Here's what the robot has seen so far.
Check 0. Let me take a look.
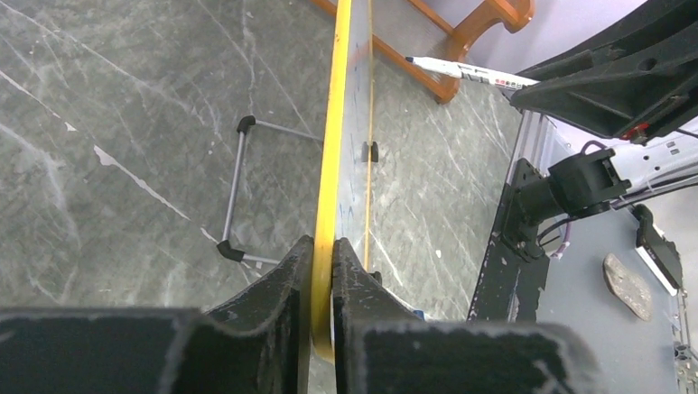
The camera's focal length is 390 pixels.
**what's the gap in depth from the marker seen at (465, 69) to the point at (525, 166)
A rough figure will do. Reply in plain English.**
Depth difference is 42 centimetres.

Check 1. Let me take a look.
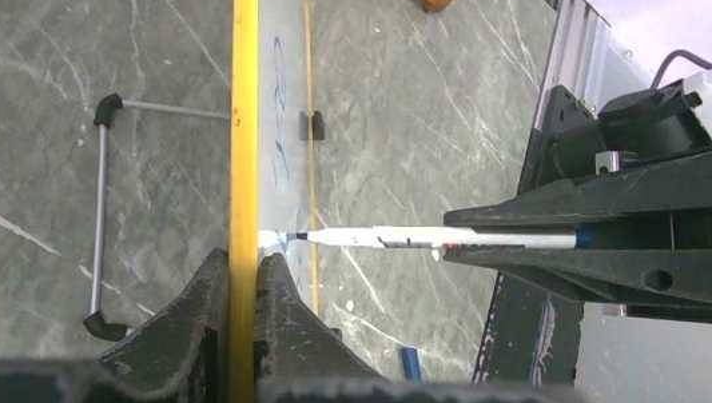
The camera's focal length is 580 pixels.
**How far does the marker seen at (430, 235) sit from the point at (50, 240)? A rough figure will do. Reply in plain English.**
About 22 centimetres.

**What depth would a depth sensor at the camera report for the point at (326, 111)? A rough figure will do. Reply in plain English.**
Roughly 48 centimetres.

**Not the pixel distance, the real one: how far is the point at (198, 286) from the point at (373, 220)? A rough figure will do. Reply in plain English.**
It comes to 37 centimetres.

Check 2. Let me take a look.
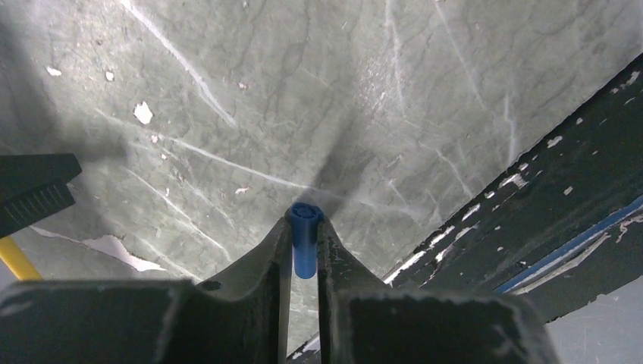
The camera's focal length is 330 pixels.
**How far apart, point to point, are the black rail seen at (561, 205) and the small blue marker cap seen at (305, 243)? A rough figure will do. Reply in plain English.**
It comes to 12 centimetres.

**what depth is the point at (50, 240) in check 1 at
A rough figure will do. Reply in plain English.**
Depth: 32 centimetres.

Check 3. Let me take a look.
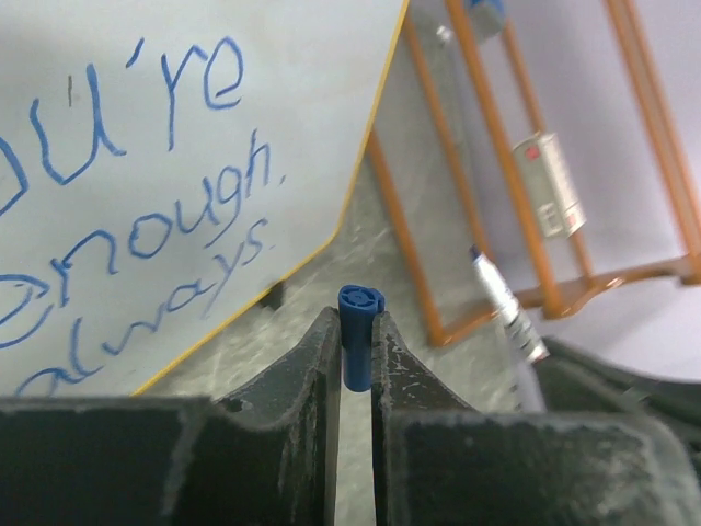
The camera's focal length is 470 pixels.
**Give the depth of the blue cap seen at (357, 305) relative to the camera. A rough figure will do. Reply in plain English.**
About 14 centimetres.

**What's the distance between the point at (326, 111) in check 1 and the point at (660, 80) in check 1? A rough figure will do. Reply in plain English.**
It comes to 62 centimetres.

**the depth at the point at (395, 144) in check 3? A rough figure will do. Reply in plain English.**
64 centimetres from the camera.

